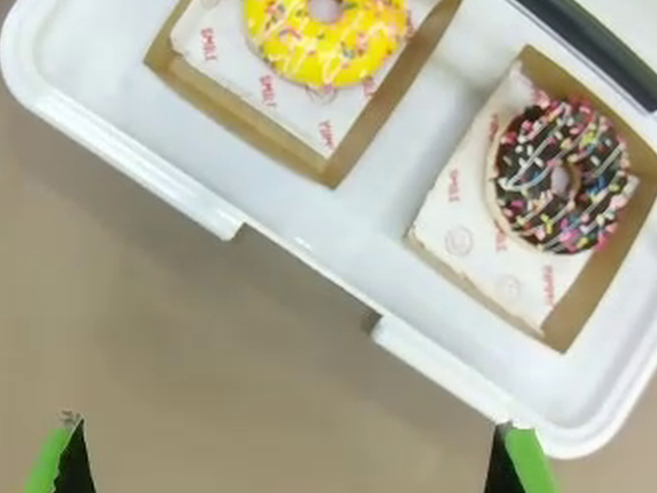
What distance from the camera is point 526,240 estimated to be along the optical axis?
426 mm

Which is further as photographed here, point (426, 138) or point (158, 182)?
point (426, 138)

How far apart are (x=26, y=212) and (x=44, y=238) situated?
0.019 meters

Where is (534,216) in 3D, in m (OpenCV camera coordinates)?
(0.121, -0.017, 0.413)

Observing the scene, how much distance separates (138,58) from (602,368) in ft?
1.176

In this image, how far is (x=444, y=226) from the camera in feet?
1.451

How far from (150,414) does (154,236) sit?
11.0 centimetres

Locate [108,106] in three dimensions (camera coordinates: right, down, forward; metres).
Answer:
(-0.126, -0.081, 0.401)

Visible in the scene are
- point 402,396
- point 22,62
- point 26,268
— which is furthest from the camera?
point 402,396

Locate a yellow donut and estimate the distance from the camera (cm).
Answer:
(326,6), 41.4 cm

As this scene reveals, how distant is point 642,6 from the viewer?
0.460 meters

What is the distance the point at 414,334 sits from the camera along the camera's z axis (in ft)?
1.403

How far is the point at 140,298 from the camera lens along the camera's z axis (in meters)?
0.422

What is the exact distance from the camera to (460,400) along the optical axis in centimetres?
46.4

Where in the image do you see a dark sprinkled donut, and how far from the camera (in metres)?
(560,174), 0.430 metres

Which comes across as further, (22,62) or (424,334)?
(424,334)

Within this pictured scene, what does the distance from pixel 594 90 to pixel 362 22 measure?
0.172 m

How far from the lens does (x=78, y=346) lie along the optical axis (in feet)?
1.370

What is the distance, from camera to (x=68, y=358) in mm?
417
